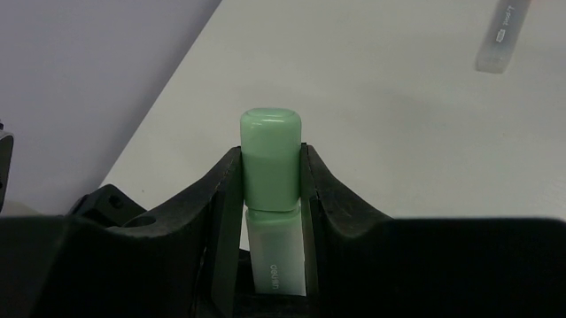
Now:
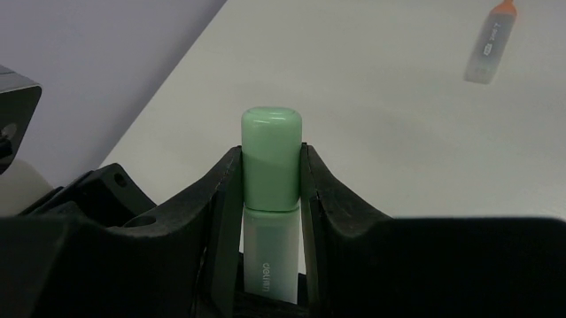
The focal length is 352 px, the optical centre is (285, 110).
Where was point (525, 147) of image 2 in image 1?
[543, 143]
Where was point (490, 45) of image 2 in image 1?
[503, 31]
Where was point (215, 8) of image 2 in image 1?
[216, 0]
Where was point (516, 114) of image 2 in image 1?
[533, 106]
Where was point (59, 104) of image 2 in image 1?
[65, 109]
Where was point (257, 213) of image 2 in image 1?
moved
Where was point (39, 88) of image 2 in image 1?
moved
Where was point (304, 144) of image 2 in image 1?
on the gripper
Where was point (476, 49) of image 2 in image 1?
[488, 35]
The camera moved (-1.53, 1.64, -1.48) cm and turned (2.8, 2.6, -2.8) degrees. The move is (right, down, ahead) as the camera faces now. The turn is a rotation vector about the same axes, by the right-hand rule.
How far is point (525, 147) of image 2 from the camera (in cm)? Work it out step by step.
Match in image 1: (543, 143)
Lens distortion: small
Corrected for the turn = (543, 143) rotated by (-2.8, -2.6, 2.8) degrees = (519, 171)
Disparity in y = 171 - 147 = 24 px
Pixels from centre = 171 - 110 = 61 px
Depth = (focal length * move down - pixels from centre * move ahead) / disparity = (352 * 1.64 - 61 * (-1.48)) / 24 = (577.28 - (-90.28)) / 24 = 667.56 / 24 = 27.8 cm
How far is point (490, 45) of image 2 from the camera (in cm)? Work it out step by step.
Match in image 1: (503, 31)
Lens distortion: small
Corrected for the turn = (503, 31) rotated by (-2.8, -2.6, 2.8) degrees = (483, 61)
Disparity in y = 61 - 45 = 16 px
Pixels from centre = 61 - 110 = -49 px
Depth = (focal length * move down - pixels from centre * move ahead) / disparity = (352 * 1.64 - (-49) * (-1.48)) / 16 = (577.28 - 72.52) / 16 = 504.76 / 16 = 31.5 cm
